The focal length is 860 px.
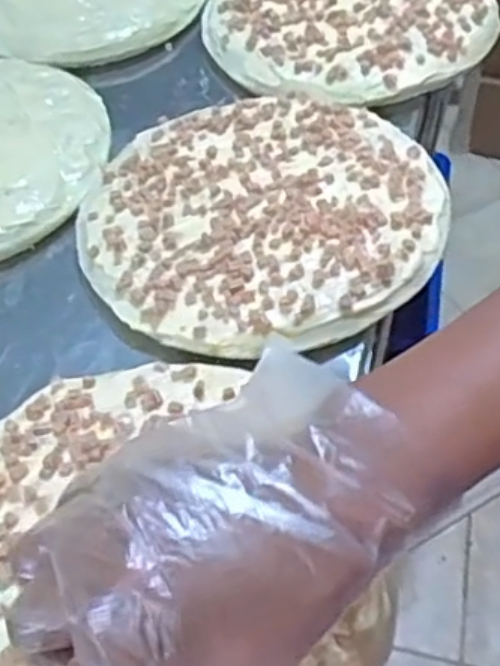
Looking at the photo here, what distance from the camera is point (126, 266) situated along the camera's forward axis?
0.458 meters

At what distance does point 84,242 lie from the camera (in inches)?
18.71

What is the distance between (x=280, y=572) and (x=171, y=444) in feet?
0.184

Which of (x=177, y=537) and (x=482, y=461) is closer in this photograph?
(x=177, y=537)

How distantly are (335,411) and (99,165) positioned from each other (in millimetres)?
289

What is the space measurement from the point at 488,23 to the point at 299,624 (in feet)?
1.514

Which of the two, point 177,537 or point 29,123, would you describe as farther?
point 29,123

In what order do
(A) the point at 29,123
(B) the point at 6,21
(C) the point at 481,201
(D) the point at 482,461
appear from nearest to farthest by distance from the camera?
(D) the point at 482,461, (A) the point at 29,123, (B) the point at 6,21, (C) the point at 481,201

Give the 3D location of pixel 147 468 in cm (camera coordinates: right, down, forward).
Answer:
(-3.3, 4.3, 27.9)

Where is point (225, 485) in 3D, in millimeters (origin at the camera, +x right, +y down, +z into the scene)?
(-8, 47, 272)

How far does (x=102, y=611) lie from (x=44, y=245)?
0.283 m

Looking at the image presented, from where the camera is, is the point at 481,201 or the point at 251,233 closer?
the point at 251,233

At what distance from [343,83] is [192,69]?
11.1 centimetres

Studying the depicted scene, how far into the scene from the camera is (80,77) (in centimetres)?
59.3

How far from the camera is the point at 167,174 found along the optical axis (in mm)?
499

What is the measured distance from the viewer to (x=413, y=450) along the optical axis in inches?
11.03

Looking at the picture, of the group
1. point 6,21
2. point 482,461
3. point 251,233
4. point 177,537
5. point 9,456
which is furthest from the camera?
point 6,21

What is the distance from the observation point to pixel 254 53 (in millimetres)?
570

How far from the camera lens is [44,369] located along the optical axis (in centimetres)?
44.2

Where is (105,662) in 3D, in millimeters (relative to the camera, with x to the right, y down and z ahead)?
(-42, 95, 255)

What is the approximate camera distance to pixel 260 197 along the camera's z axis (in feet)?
1.577

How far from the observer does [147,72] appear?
611 millimetres

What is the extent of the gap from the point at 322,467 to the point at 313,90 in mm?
335
